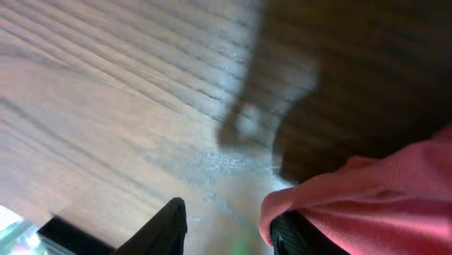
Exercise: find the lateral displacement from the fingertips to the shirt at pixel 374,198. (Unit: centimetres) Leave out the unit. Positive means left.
-5.7
